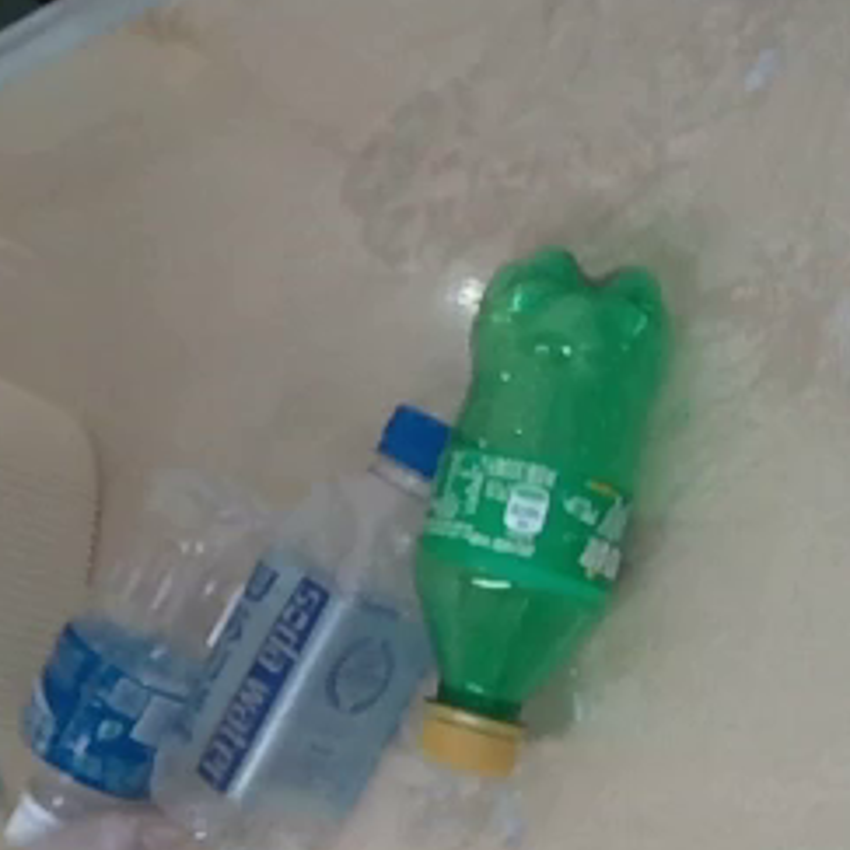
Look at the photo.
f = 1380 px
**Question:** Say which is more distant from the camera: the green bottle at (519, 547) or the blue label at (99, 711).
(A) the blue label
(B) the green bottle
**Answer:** A

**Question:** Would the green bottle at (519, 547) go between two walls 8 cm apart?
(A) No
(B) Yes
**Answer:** B

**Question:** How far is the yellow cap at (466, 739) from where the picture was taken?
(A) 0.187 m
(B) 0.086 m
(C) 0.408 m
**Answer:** C

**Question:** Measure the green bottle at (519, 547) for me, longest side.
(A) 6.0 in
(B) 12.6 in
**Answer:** A

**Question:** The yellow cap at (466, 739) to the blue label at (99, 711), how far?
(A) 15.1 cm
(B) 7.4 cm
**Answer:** A

